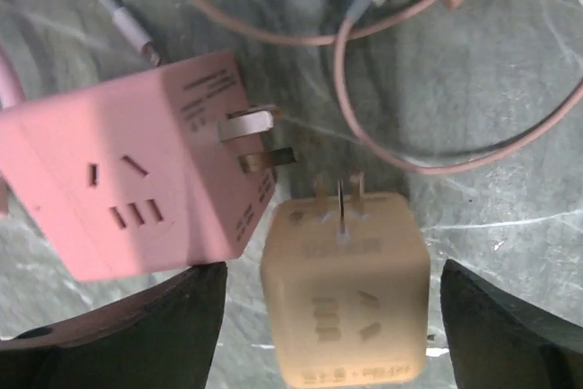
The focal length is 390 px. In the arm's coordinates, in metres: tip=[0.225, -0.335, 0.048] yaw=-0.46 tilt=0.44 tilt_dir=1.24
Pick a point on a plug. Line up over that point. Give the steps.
Plug: pixel (344, 262)
Where the gripper would land: (334, 264)
Offset right in the picture: about 0.006 m
Offset up in the picture: about 0.017 m
Picture right, in the arm's axes = (cos(yaw), sin(yaw)) = (cos(-0.46), sin(-0.46)) = (0.896, -0.444)
Picture up, in the arm's axes = (-sin(yaw), cos(yaw)) = (0.444, 0.896)
Move = offset right * picture right + offset up * picture up = 0.006 * (0.896, -0.444) + 0.017 * (0.444, 0.896) = (0.013, 0.013) m
New position = tip + move = (0.225, -0.335) + (0.013, 0.013) = (0.238, -0.322) m
Length of the move = sqrt(0.013^2 + 0.013^2) = 0.018 m
Lined up before the move (within 0.02 m)? 0.018 < 0.02, so yes
